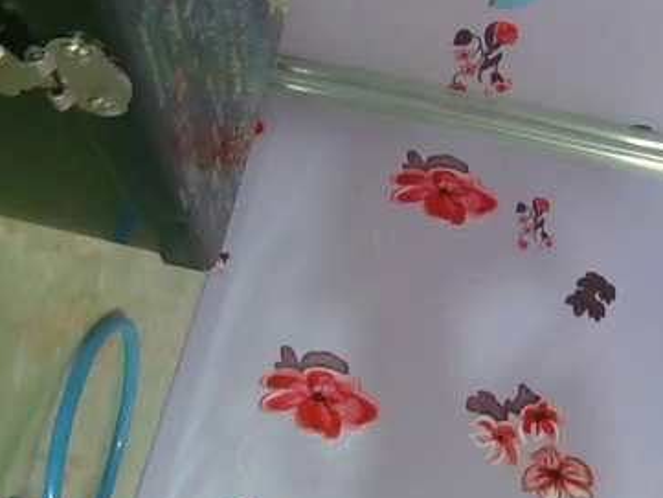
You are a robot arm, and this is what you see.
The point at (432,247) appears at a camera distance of 79.9 cm.
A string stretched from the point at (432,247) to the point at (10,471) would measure 56.0 cm.
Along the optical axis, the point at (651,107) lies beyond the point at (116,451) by 34.5 cm.
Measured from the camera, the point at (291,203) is 80.7 cm away.
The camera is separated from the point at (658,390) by 74.9 cm.
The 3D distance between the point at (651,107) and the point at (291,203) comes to 39.8 cm.
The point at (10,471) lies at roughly 31.0 cm from the camera.
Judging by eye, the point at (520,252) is 80.4 cm from the camera.
